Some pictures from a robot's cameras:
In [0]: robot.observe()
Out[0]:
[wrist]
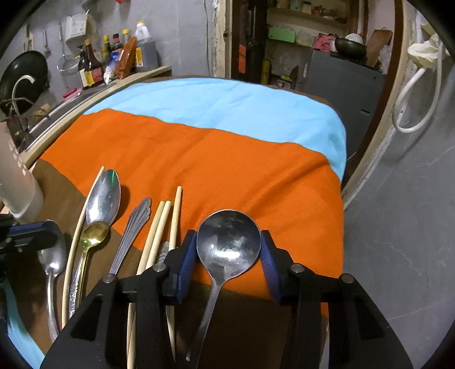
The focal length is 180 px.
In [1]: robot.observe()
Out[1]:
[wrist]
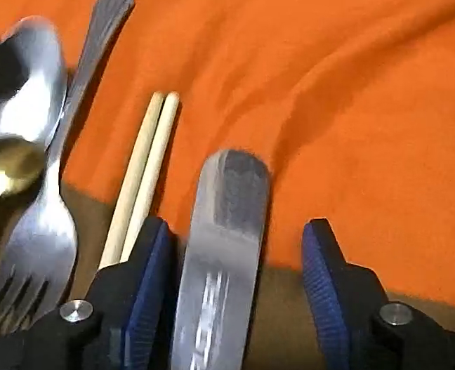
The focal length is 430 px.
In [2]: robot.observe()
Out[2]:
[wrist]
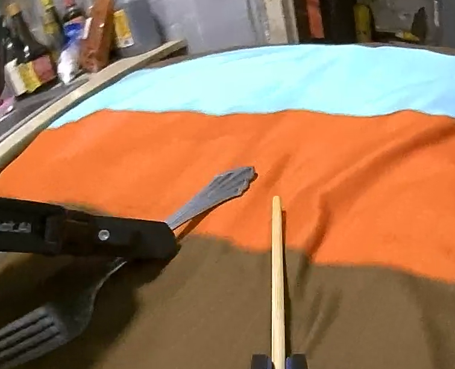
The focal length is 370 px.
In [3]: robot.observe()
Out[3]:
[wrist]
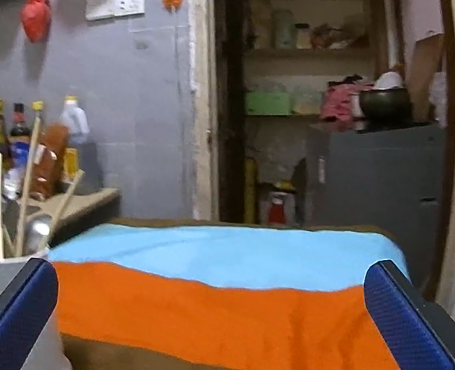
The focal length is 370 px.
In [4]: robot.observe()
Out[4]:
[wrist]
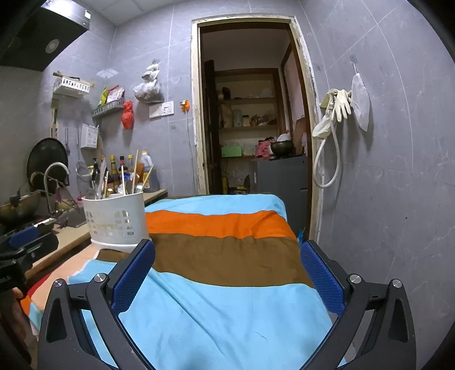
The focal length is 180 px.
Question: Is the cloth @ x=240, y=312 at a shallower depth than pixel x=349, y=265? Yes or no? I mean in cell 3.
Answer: yes

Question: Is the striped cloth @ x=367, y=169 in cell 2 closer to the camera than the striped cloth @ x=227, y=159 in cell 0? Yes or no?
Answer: no

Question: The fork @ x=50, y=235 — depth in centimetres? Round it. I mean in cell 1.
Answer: 12 cm

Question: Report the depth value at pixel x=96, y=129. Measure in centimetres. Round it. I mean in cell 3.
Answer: 95 cm

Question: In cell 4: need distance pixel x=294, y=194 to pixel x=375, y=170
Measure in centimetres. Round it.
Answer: 82 cm

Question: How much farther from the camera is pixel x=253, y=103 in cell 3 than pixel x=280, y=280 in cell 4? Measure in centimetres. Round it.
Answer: 180 cm

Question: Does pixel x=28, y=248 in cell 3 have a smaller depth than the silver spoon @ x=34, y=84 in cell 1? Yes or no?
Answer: no

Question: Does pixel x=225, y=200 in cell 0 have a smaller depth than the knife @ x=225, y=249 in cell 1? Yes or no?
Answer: no

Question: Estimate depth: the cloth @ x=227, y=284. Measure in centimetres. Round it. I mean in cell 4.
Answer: 23 cm

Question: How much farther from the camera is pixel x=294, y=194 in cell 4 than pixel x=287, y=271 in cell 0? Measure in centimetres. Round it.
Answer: 128 cm

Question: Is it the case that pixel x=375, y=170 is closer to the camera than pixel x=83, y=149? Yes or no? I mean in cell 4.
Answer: yes

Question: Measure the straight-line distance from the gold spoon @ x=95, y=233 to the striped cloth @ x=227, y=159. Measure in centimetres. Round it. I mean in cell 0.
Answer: 14 cm

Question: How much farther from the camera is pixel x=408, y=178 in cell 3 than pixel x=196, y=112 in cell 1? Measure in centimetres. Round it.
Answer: 105 cm

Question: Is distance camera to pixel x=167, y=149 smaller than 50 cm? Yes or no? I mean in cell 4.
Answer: no

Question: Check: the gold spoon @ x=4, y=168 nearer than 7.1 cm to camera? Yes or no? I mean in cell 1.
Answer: no

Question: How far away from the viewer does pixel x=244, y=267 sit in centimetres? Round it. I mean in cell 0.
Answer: 10 cm

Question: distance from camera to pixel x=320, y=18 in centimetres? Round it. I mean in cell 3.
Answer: 203 cm

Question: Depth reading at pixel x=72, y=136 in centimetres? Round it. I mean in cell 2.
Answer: 40 cm

